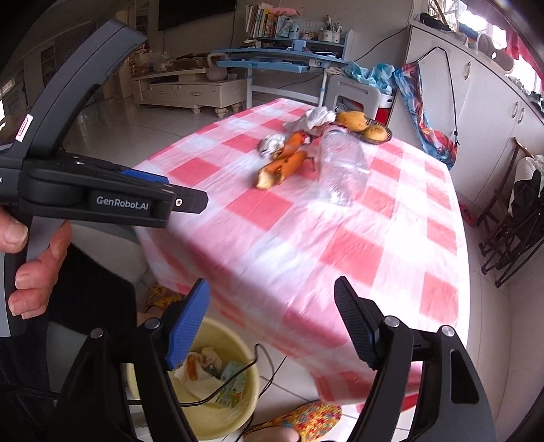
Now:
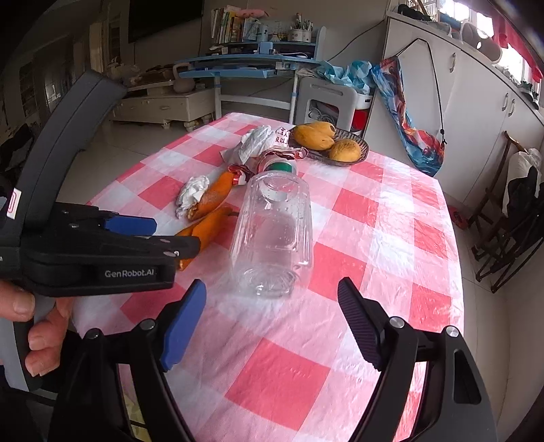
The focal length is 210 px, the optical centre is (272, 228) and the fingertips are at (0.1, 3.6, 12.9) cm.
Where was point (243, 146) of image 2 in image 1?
[308, 117]
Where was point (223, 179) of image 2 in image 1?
[295, 137]
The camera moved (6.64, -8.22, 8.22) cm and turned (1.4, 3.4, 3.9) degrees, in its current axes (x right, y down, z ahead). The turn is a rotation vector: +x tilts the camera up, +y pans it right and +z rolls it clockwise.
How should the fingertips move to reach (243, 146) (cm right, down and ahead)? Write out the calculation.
Match in image 1: (308, 117)
Lens distortion: too large to triangulate
Depth ≈ 24.4 cm
Right of the camera ≈ -3.6 cm
Down from the camera ≈ -10.2 cm
From the fingertips = (right, down, depth) − fingertips = (-3.6, -10.2, 24.4) − (0.1, 3.6, 12.9) = (-3.7, -13.8, 11.5) cm
Between the fingers? no
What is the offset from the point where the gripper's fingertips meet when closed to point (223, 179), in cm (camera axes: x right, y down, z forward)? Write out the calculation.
Match in image 1: (295, 137)
Lens distortion: too large to triangulate
Depth ≈ 23.6 cm
Right of the camera ≈ -5.7 cm
Down from the camera ≈ -5.7 cm
From the fingertips = (right, down, depth) − fingertips = (-5.7, -5.7, 23.6) − (0.1, 3.6, 12.9) = (-5.8, -9.3, 10.7) cm
Between the fingers? no
